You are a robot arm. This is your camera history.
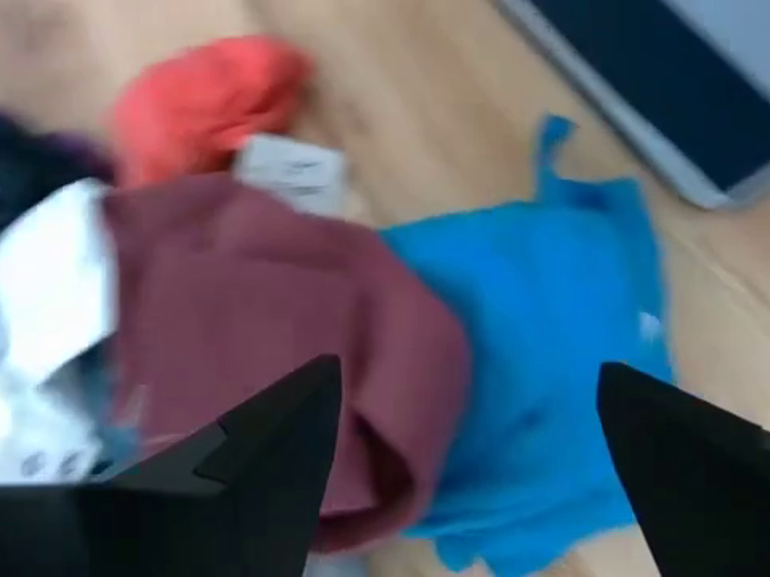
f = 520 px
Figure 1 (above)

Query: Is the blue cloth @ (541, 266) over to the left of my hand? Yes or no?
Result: no
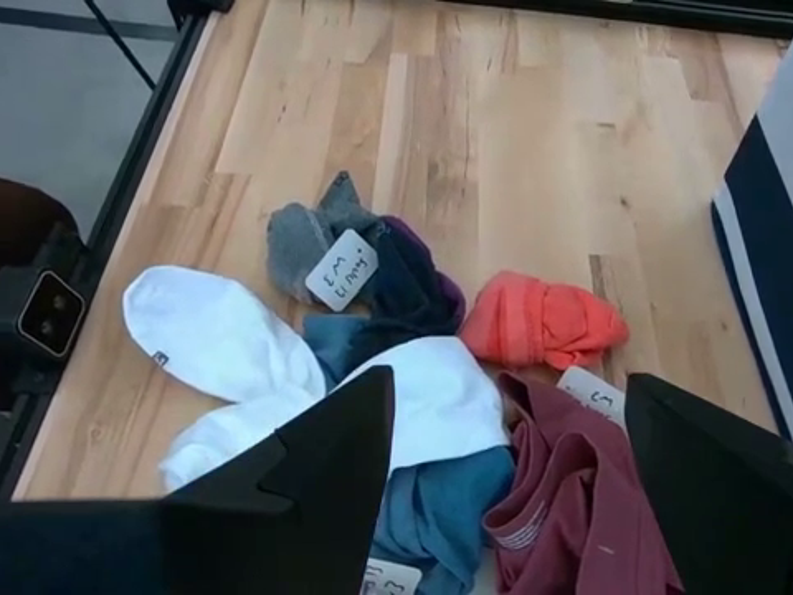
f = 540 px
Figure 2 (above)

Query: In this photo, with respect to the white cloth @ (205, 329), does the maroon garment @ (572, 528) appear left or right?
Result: right
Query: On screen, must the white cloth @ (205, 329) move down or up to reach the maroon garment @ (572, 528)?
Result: down
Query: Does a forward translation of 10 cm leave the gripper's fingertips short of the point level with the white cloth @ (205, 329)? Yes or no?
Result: yes
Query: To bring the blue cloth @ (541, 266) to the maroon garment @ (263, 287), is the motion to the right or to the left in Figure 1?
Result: left
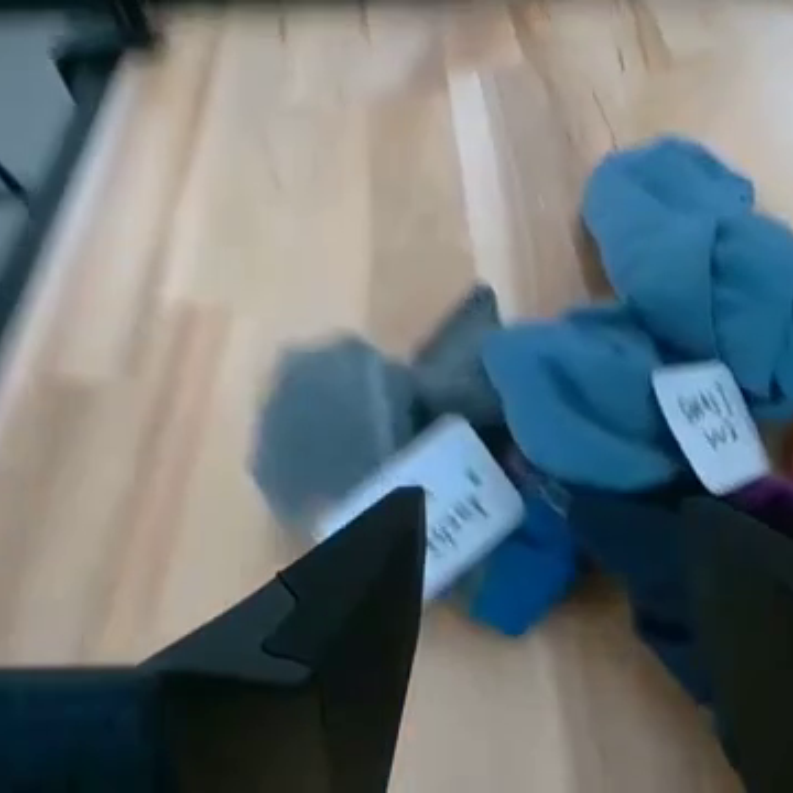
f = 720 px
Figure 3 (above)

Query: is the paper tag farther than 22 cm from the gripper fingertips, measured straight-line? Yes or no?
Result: no
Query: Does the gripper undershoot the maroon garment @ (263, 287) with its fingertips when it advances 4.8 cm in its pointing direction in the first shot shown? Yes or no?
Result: yes
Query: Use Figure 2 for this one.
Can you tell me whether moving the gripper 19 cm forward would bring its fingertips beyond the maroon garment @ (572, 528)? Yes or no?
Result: yes
